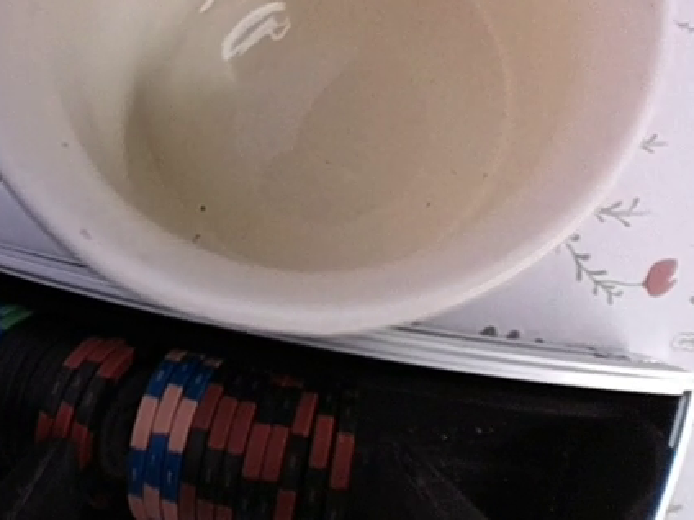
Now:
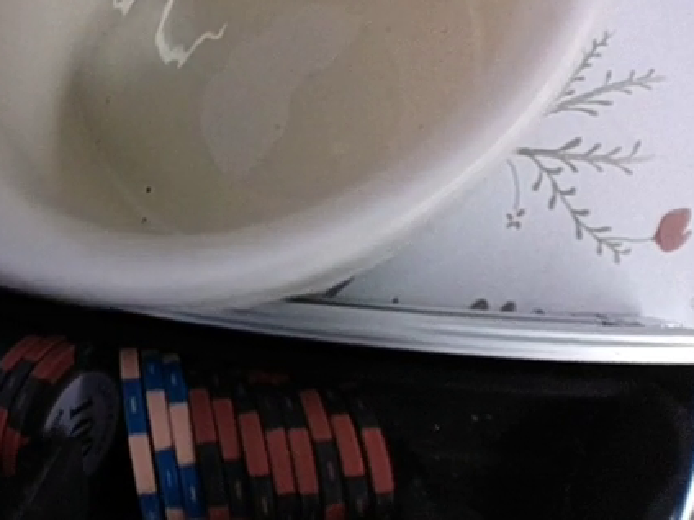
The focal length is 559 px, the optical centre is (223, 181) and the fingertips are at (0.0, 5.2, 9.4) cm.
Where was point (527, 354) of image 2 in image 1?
[525, 376]
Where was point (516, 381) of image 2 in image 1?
[514, 399]
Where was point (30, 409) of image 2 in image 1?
[96, 406]
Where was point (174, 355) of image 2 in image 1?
[217, 361]
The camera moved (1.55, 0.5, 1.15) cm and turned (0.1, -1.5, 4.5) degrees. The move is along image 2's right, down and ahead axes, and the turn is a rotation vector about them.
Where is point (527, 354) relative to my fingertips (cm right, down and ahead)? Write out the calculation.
In image 1: (525, 376)
Lens distortion: too large to triangulate
Depth by eye ≈ 7.9 cm
Right of the camera ≈ 4.9 cm
Down from the camera ≈ 2.8 cm
Offset = (right, down, depth) − fingertips = (4.9, 2.8, 7.9) − (0.0, 5.2, 9.4) = (4.9, -2.4, -1.5) cm
Between the fingers? no
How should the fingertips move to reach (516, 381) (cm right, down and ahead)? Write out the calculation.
In image 1: (514, 399)
Lens distortion: too large to triangulate
Depth by eye ≈ 8.1 cm
Right of the camera ≈ 4.9 cm
Down from the camera ≈ 3.4 cm
Offset = (right, down, depth) − fingertips = (4.9, 3.4, 8.1) − (0.0, 5.2, 9.4) = (4.9, -1.8, -1.3) cm
Between the fingers? no
